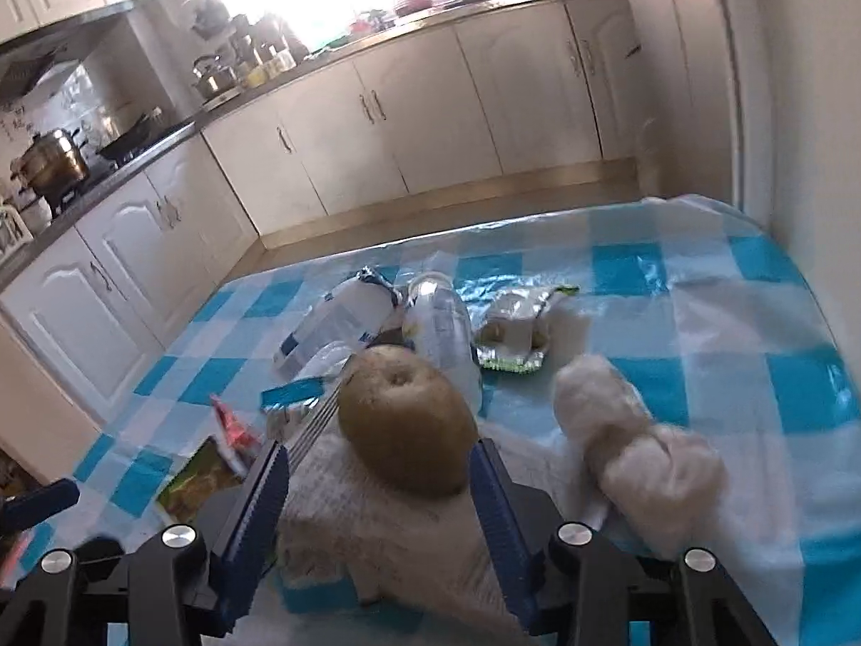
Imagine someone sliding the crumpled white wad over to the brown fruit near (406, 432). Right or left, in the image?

left

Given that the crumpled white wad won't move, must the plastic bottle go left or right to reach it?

right

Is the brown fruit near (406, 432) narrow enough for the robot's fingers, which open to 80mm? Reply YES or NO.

YES.

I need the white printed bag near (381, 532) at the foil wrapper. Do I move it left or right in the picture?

right

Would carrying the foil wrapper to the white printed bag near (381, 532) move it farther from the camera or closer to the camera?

closer

